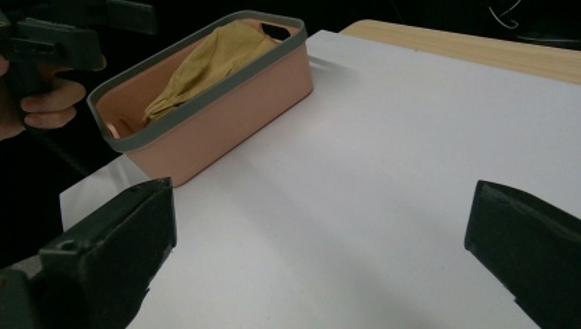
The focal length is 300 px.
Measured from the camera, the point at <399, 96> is three hundred sixty millimetres away.
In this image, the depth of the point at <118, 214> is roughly sixty-seven millimetres.
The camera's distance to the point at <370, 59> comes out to four hundred thirty-six millimetres.
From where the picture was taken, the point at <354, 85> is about four hundred three millimetres away.
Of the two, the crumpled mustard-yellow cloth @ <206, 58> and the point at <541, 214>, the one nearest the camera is the point at <541, 214>.
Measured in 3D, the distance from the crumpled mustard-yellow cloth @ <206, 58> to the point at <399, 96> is two hundred ninety millimetres.
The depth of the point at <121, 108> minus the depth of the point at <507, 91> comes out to one hundred twenty-four millimetres.
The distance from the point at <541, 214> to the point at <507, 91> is three hundred seventeen millimetres.
